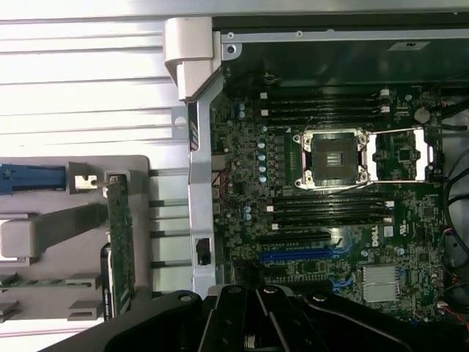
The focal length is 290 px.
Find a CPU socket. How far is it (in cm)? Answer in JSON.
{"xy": [334, 157], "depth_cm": 35.9}
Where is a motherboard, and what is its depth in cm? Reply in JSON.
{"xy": [327, 174], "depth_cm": 35.9}
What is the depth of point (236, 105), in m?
0.355
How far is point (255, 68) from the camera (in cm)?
28.0
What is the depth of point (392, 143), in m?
0.363
